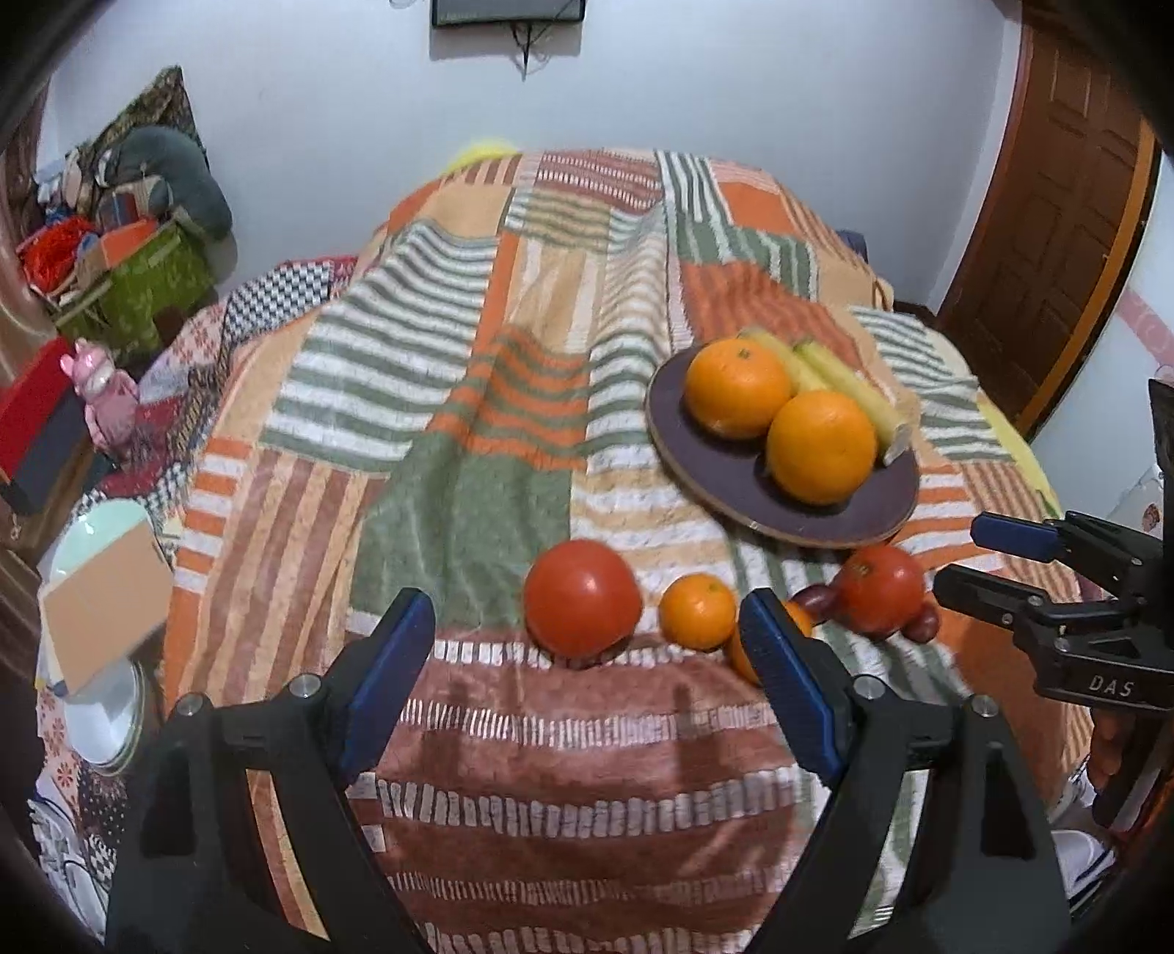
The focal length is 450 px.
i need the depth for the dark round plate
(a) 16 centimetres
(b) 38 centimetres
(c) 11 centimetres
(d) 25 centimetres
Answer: (d) 25 centimetres
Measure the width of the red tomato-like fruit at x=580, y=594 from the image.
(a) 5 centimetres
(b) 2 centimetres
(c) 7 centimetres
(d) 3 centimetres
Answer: (a) 5 centimetres
